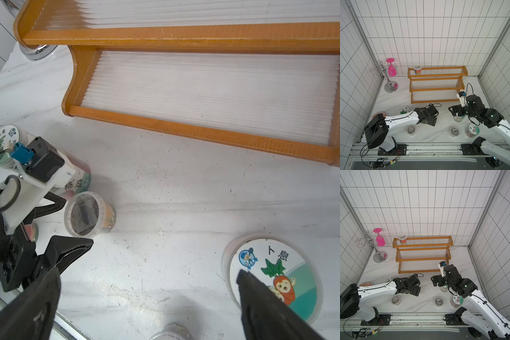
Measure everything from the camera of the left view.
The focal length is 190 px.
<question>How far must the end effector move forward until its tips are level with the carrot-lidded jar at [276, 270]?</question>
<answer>around 7.0 cm</answer>
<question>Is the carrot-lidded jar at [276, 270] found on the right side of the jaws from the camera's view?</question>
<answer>yes</answer>
